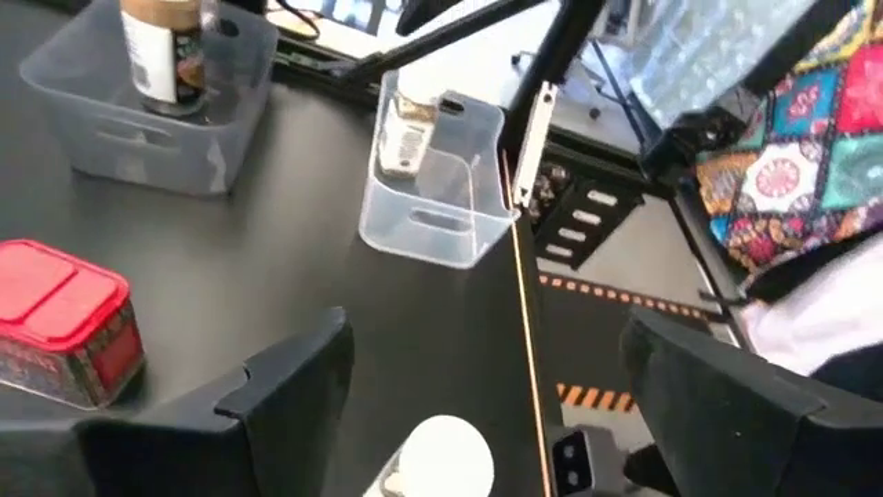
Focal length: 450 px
Question: What is the separation between the fingertips and the lid at 442,456 (centimetres)?
Answer: roughly 12.6 cm

